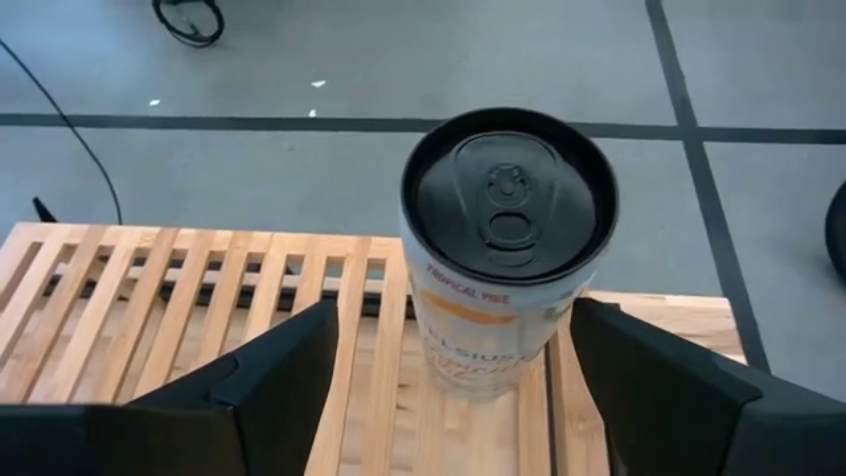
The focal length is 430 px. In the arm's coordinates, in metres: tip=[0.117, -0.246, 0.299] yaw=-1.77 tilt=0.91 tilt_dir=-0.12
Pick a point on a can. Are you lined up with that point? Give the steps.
Can: at (450, 347)
Where the gripper would land if it went straight down: (461, 314)
Gap right in the picture ≈ -0.004 m
Gap up in the picture ≈ 0.001 m
Picture right, in the arm's axes = (cos(yaw), sin(yaw)) = (cos(-1.77), sin(-1.77)) = (-0.198, -0.980)
Picture up, in the arm's axes = (-sin(yaw), cos(yaw)) = (0.980, -0.198)
Move = gap right × picture right + gap up × picture up = -0.004 × (-0.198, -0.980) + 0.001 × (0.980, -0.198) = (0.002, 0.004) m
New position = tip + move = (0.117, -0.246) + (0.002, 0.004) = (0.119, -0.242) m
Length of the move = √(0.002² + 0.004²) = 0.004 m
Lined up (within 0.02 m)? 0.004 < 0.02, so yes
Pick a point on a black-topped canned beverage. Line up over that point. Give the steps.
Black-topped canned beverage: at (509, 251)
Where the gripper would land if it went straight down: (461, 314)
Gap right in the picture ≈ 0.011 m
Gap up in the picture ≈ 0.009 m
Picture right, in the arm's axes = (cos(yaw), sin(yaw)) = (cos(-1.77), sin(-1.77)) = (-0.198, -0.980)
Picture up, in the arm's axes = (-sin(yaw), cos(yaw)) = (0.980, -0.198)
Move = gap right × picture right + gap up × picture up = 0.011 × (-0.198, -0.980) + 0.009 × (0.980, -0.198) = (0.007, -0.013) m
New position = tip + move = (0.117, -0.246) + (0.007, -0.013) = (0.124, -0.259) m
Length of the move = √(0.007² + (-0.013)²) = 0.015 m
Lined up before moving (within 0.02 m)? 0.015 < 0.02, so yes
